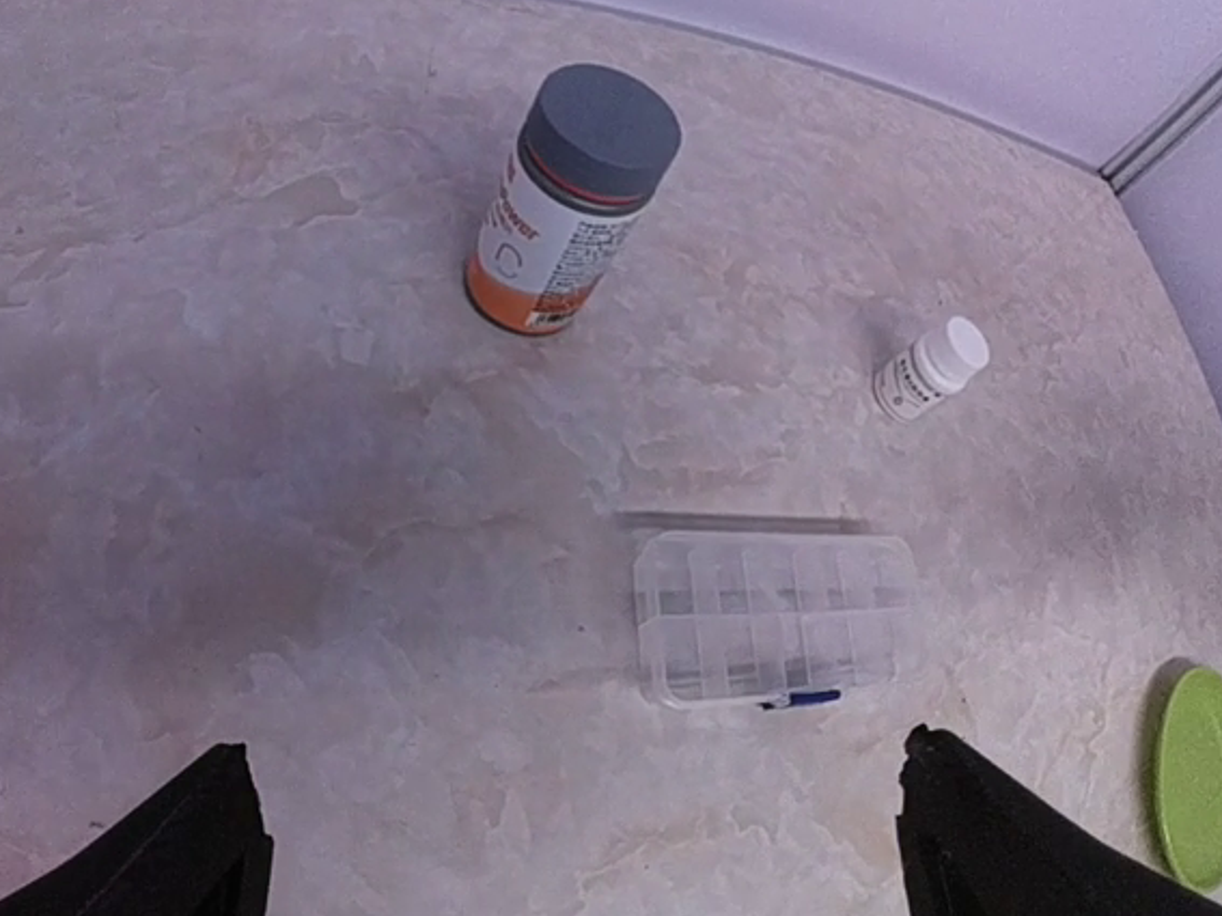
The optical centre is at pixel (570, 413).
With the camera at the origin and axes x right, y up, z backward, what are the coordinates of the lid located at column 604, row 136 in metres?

(0.011, 0.089, -0.235)

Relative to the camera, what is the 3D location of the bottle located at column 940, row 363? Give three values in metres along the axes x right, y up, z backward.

(0.177, 0.024, -0.336)

